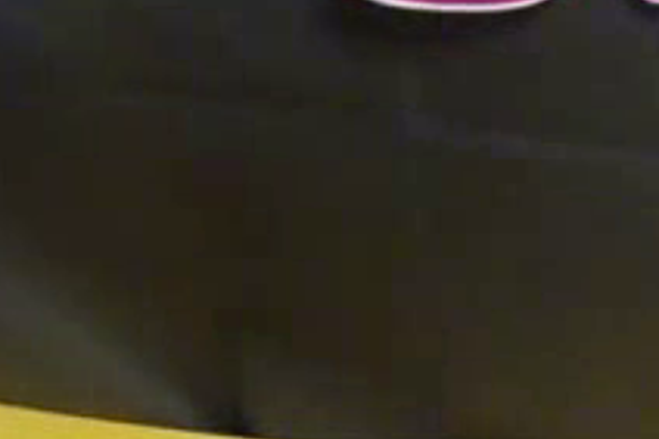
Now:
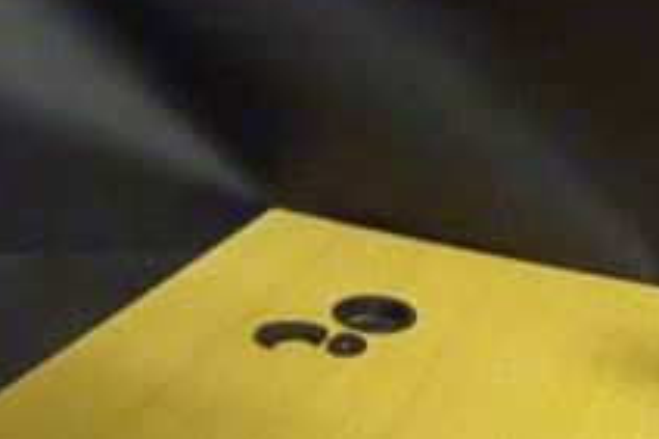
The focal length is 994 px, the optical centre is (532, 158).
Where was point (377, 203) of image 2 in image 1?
out of view
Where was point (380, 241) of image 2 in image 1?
out of view
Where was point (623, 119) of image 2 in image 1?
[78, 259]
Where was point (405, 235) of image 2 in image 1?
out of view
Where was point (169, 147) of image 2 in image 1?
out of view
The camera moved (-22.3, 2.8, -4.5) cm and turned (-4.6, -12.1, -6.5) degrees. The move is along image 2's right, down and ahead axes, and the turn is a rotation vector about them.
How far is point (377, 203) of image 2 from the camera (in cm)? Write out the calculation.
In image 1: out of view, so can't triangulate
Estimated depth: about 73.9 cm
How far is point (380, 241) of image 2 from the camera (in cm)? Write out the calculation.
In image 1: out of view, so can't triangulate
Estimated depth: about 73.9 cm
